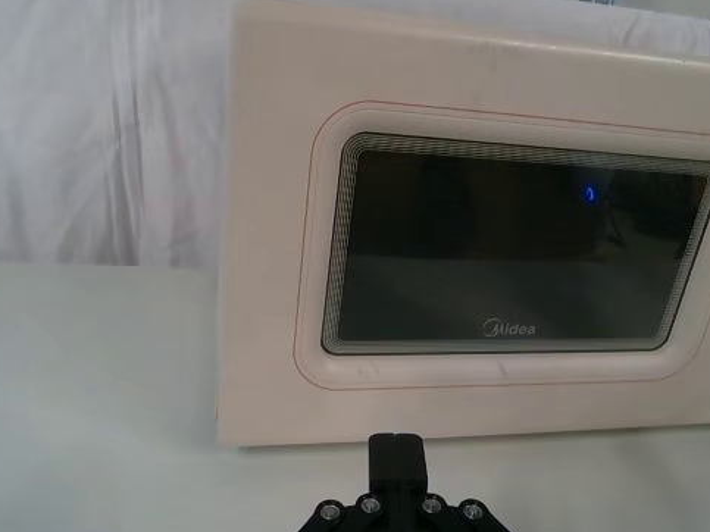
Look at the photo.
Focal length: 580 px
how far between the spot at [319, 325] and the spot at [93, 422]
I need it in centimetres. 17
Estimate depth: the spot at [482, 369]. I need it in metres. 0.35
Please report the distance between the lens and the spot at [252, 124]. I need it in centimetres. 26
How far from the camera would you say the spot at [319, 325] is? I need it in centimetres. 31
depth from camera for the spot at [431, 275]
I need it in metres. 0.32
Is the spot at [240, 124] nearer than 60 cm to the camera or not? yes
